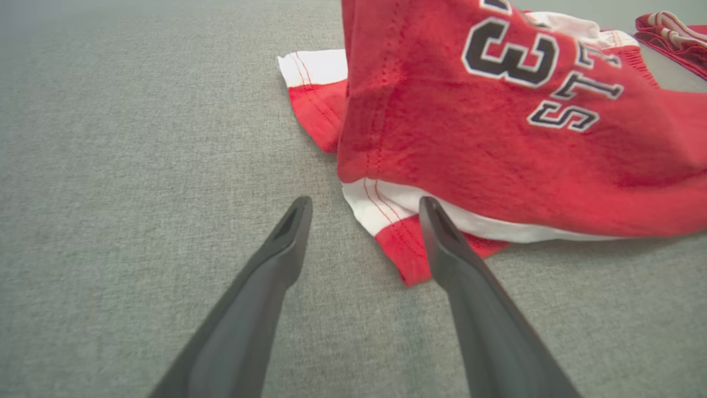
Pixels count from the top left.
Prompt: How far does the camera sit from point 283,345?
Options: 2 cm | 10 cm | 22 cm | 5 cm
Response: 10 cm

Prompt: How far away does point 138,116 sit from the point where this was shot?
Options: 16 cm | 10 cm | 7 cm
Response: 16 cm

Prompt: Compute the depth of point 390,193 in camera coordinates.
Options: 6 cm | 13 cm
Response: 13 cm

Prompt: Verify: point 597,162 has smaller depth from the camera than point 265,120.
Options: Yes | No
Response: Yes

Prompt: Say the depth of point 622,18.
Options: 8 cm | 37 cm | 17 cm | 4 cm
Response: 37 cm

